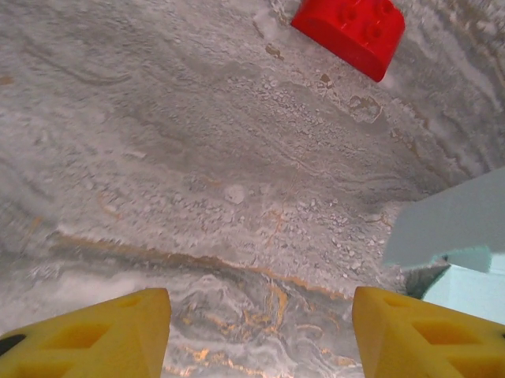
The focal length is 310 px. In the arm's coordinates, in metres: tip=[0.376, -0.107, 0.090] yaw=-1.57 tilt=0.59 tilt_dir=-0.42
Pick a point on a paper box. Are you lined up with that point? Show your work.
Paper box: at (458, 224)
Going straight down, the gripper lands at: (225, 267)
Error right in the picture ≈ 0.091 m
Error up in the picture ≈ 0.023 m
Picture right, in the arm's axes = (cos(yaw), sin(yaw)) = (cos(-1.57), sin(-1.57)) = (0.001, -1.000)
Picture up, in the arm's axes = (-sin(yaw), cos(yaw)) = (1.000, 0.001)
Move = error right * picture right + error up * picture up = 0.091 * (0.001, -1.000) + 0.023 * (1.000, 0.001) = (0.023, -0.091) m
Target = tip + move = (0.376, -0.107) + (0.023, -0.091) = (0.399, -0.198) m
Length of the move = sqrt(0.023^2 + (-0.091)^2) = 0.094 m
Lined up (within 0.02 m)? 0.094 >= 0.02, so no
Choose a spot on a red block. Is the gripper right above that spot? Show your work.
Red block: at (350, 27)
Going straight down, the gripper lands at: (225, 267)
Error right in the picture ≈ 0.063 m
Error up in the picture ≈ 0.127 m
Picture right, in the arm's axes = (cos(yaw), sin(yaw)) = (cos(-1.57), sin(-1.57)) = (0.001, -1.000)
Picture up, in the arm's axes = (-sin(yaw), cos(yaw)) = (1.000, 0.001)
Move = error right * picture right + error up * picture up = 0.063 * (0.001, -1.000) + 0.127 * (1.000, 0.001) = (0.127, -0.063) m
Target = tip + move = (0.376, -0.107) + (0.127, -0.063) = (0.503, -0.170) m
Length of the move = sqrt(0.127^2 + (-0.063)^2) = 0.142 m
Lined up (within 0.02 m)? 0.142 >= 0.02, so no
